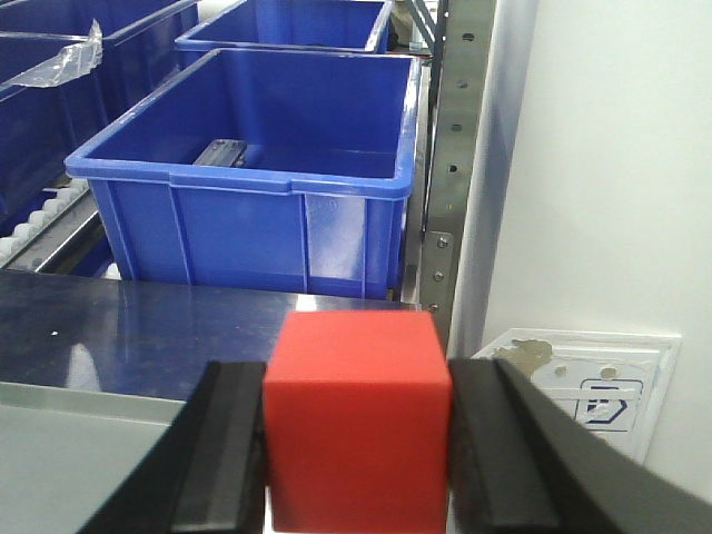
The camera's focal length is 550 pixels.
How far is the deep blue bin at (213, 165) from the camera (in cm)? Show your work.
True size ≈ 34.9 cm
Edge pixels: (69, 157), (411, 178)
Size in the image = √((411 − 69)² + (178 − 157)²) = 343 px
Depth = focal length × true size / size in the image = 550 × 34.9 / 343 = 56.0 cm
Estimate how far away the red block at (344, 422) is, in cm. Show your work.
True size ≈ 3.0 cm
Edge pixels: (266, 422), (447, 422)
Size in the image = 447 − 266 = 181 px
Depth = focal length × true size / size in the image = 550 × 3.0 / 181 = 9.1 cm
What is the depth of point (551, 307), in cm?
83.1
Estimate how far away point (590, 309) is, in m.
0.825
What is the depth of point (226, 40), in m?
1.127
